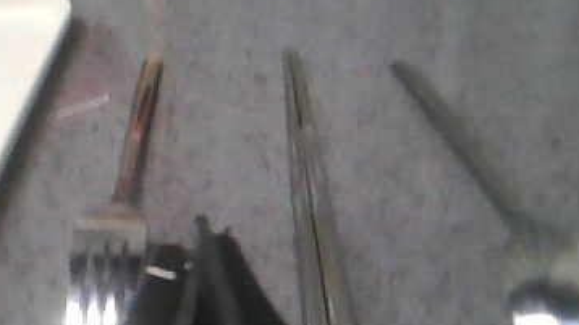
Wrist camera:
the steel spoon located at (571, 304) left/right of gripper	right
